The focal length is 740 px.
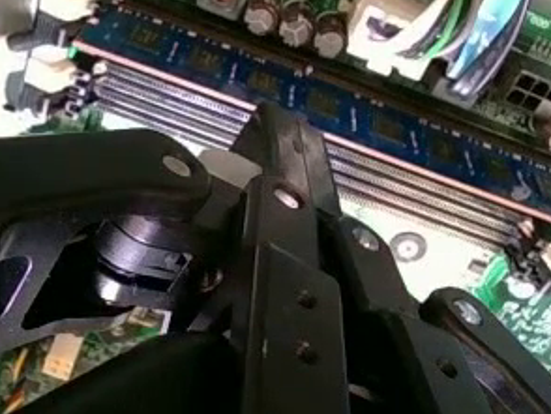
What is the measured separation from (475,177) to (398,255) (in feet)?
0.187

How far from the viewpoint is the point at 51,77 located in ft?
0.610

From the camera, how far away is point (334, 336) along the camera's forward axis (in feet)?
0.287

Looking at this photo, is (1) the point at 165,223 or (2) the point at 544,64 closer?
(1) the point at 165,223

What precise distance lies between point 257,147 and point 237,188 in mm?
20

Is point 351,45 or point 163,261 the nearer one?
point 163,261

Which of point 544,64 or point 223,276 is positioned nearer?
point 223,276

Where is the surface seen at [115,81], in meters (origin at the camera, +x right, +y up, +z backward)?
(-0.043, 0.034, -0.197)

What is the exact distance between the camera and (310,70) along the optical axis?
190mm

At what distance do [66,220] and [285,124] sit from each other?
67 millimetres

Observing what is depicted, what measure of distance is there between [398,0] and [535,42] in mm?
40

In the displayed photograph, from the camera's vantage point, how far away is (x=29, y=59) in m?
0.186

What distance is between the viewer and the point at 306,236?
0.365 feet

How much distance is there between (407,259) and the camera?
9.22 inches

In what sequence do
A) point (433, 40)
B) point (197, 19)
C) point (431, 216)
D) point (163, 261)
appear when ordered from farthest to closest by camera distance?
point (431, 216)
point (197, 19)
point (433, 40)
point (163, 261)

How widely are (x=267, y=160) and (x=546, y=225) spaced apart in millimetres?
110

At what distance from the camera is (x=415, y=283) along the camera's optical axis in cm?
24.0

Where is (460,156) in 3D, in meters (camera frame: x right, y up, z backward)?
(0.046, 0.013, -0.186)

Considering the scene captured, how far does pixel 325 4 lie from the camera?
0.188m

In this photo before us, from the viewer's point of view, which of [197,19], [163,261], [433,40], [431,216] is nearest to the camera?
[163,261]

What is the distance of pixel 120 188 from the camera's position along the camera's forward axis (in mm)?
98

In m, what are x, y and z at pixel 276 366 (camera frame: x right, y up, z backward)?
(0.000, -0.016, -0.077)

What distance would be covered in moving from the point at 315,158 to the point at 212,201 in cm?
3.1
